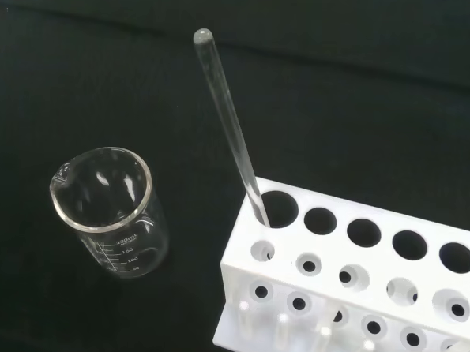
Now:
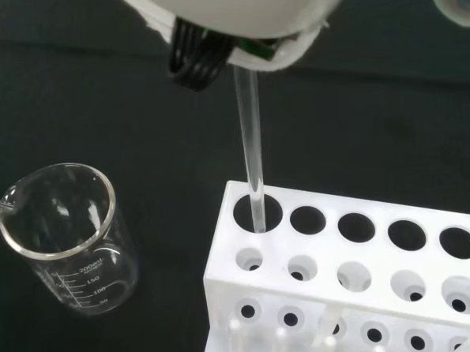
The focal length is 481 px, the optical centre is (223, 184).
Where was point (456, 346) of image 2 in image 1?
[448, 347]
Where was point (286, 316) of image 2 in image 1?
[295, 300]
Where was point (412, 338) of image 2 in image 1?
[409, 334]
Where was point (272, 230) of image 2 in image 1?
[286, 226]
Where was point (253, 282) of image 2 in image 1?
[264, 272]
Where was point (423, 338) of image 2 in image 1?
[418, 335]
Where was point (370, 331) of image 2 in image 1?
[370, 323]
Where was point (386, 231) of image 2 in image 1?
[391, 239]
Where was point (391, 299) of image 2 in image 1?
[385, 302]
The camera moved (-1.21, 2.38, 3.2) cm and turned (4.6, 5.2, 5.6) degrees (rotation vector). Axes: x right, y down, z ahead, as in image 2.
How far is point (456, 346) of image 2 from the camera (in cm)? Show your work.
Match in image 1: (448, 347)
Lens distortion: small
Without the rotation = (448, 347) rotated by (-4.6, -5.2, -5.6) degrees = (419, 363)
Parallax in x = 419 - 456 = -37 px
Pixels from centre = 419 - 223 = 196 px
Depth = (focal length × move right - pixels from centre × move ahead) / parallax = (481 × (-1.21) - 196 × 3.2) / (-37) = (-582.01 - 627.2) / (-37) = -1209.21 / (-37) = 32.7 cm
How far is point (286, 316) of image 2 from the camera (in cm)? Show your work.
Match in image 1: (295, 300)
Lens distortion: small
Without the rotation = (295, 300) rotated by (-4.6, -5.2, -5.6) degrees = (265, 335)
Parallax in x = 265 - 286 = -21 px
Pixels from centre = 265 - 223 = 42 px
Depth = (focal length × move right - pixels from centre × move ahead) / parallax = (481 × (-1.21) - 42 × 3.2) / (-21) = (-582.01 - 134.4) / (-21) = -716.41 / (-21) = 34.1 cm
